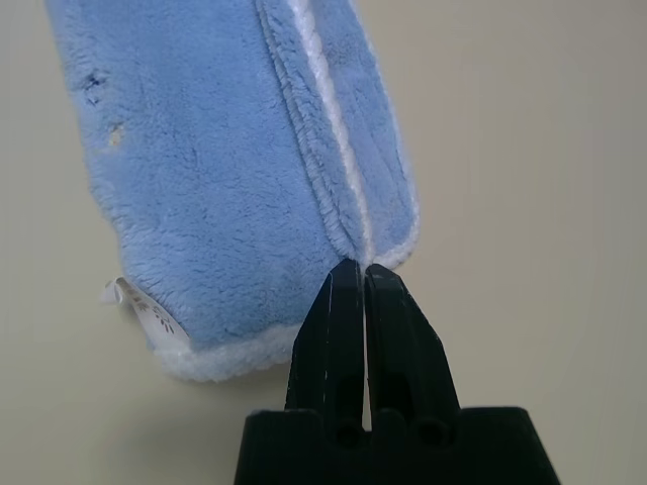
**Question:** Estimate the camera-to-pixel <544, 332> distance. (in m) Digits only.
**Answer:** 0.204

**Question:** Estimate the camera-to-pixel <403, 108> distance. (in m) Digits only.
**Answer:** 0.187

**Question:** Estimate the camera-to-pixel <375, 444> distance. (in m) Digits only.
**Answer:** 0.060

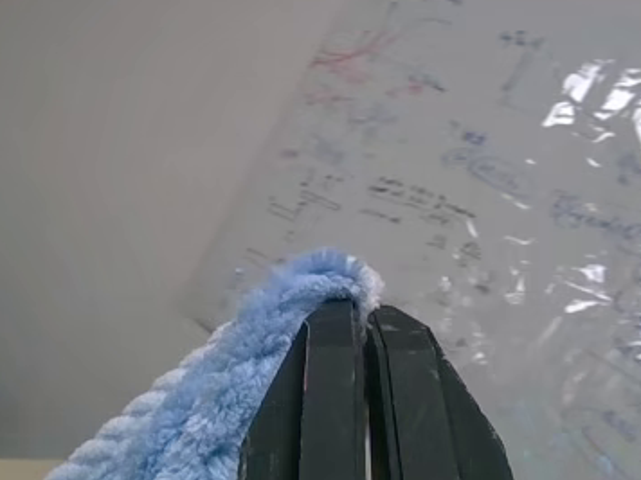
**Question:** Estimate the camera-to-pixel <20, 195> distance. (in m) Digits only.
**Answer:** 1.546

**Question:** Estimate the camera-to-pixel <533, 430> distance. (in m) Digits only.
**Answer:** 1.080

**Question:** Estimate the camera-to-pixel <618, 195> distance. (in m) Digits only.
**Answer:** 1.175

